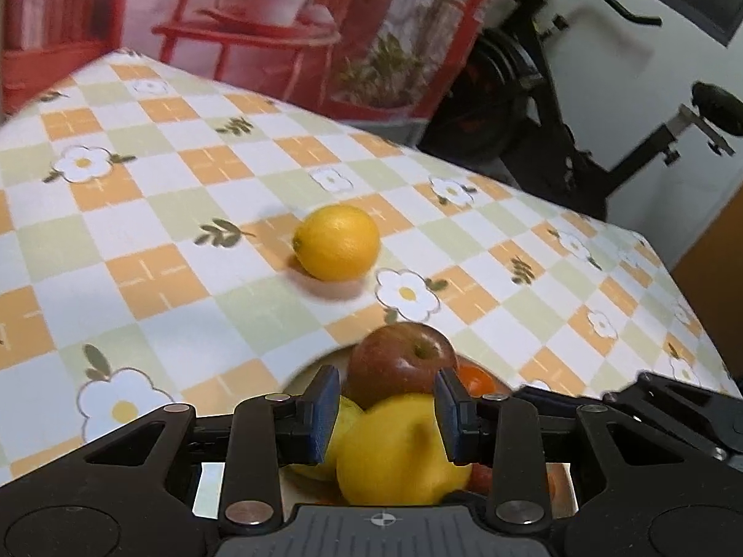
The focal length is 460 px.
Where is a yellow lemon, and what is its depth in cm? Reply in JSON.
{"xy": [337, 243], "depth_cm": 31.4}
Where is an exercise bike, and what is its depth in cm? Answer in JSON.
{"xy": [480, 126], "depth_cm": 144.5}
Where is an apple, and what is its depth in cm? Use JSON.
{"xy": [401, 357], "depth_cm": 23.7}
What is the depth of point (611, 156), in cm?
141.5
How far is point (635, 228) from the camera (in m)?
1.44
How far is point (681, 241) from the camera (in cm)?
132.8
